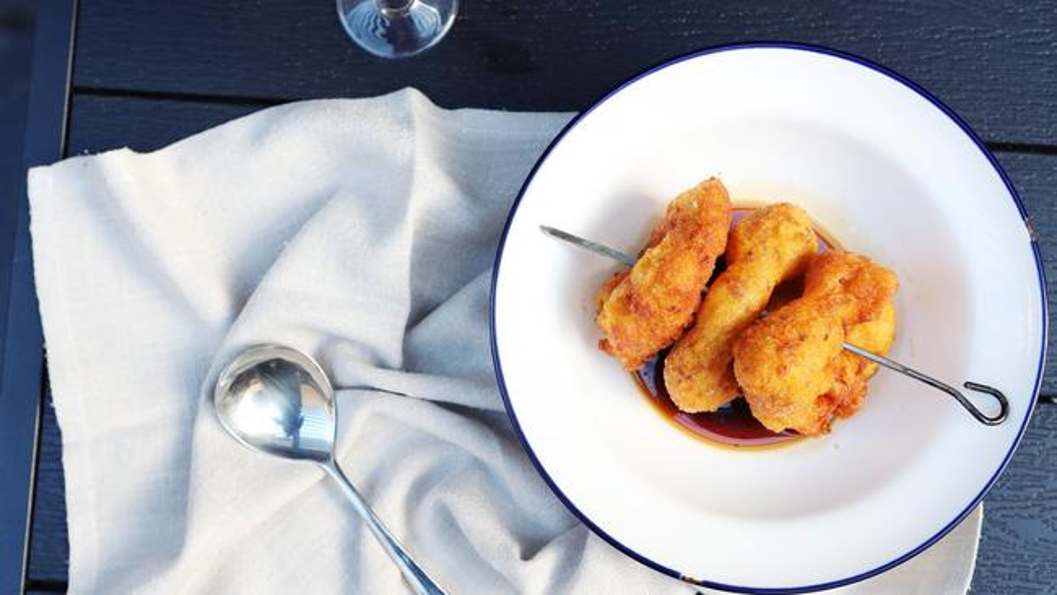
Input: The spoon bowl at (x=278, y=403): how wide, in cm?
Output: 5.6 cm.
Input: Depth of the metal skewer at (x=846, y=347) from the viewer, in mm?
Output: 725 mm.
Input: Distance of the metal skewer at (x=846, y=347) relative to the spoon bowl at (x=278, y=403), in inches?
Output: 9.6 in.
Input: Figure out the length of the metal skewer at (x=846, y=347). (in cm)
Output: 21.2 cm.
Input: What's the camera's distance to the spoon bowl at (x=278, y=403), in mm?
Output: 770 mm.
